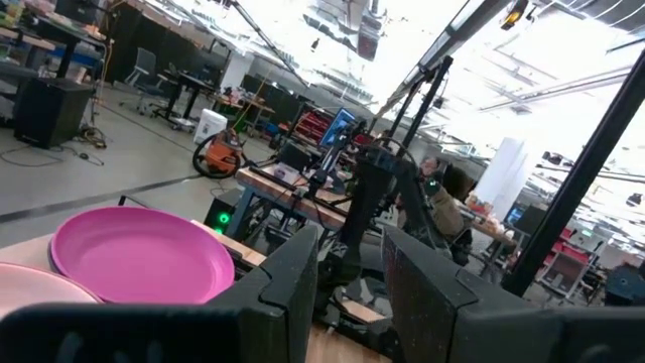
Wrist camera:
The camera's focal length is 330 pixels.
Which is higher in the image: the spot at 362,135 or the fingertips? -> the spot at 362,135
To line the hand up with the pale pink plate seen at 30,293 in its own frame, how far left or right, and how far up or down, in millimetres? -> 253 to the left, 121 down
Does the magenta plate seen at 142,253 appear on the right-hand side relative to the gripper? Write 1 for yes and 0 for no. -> 0
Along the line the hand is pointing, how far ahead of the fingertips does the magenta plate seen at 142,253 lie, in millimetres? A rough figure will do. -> 252
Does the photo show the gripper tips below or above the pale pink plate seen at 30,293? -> above
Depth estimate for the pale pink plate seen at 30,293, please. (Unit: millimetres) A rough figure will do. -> 266
